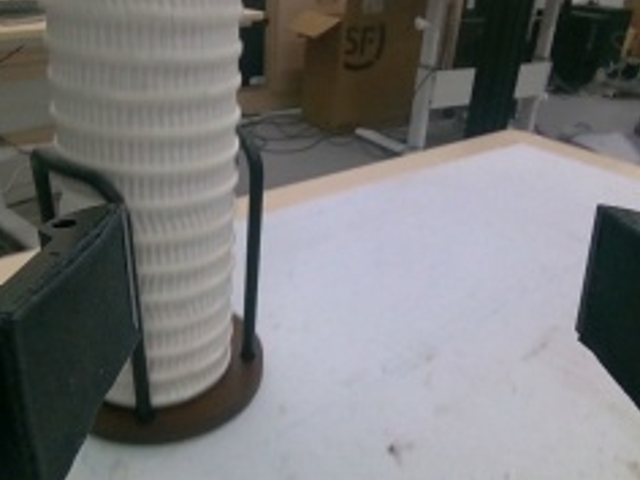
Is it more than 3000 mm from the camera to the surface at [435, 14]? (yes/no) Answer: no
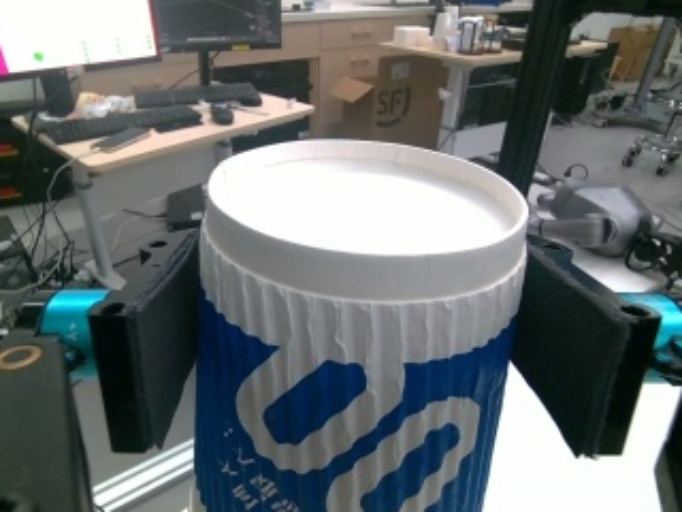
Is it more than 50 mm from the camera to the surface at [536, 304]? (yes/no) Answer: yes
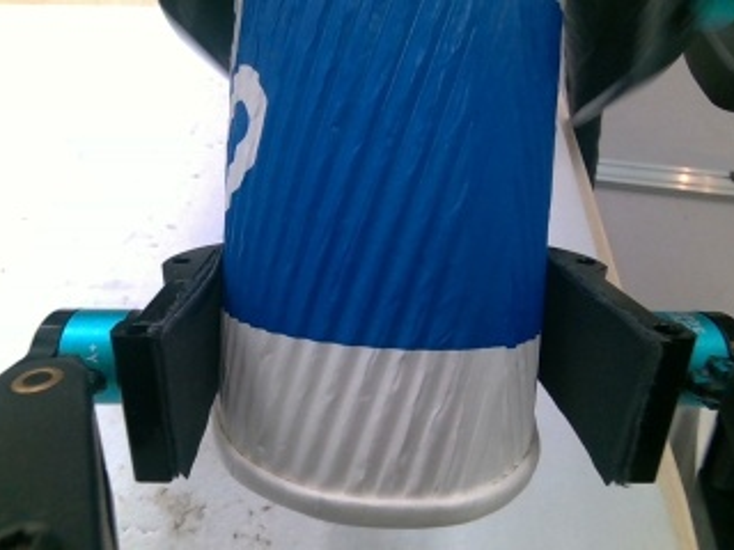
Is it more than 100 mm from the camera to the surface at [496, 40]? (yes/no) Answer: no
